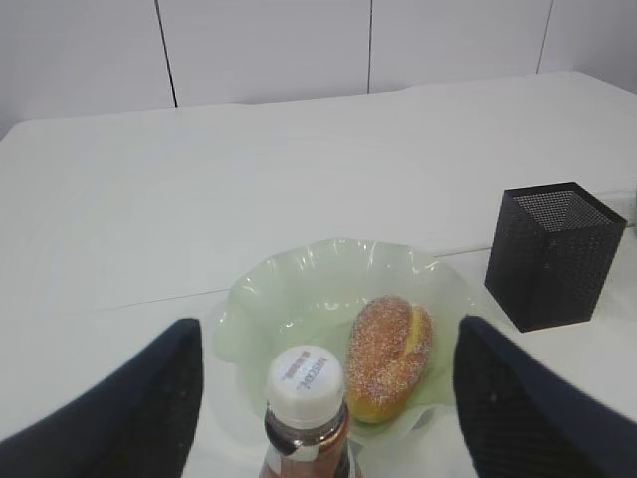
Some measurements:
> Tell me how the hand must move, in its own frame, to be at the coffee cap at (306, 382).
left by 0.3 in / down by 2.3 in / forward by 2.3 in
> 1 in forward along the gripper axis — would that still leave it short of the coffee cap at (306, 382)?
yes
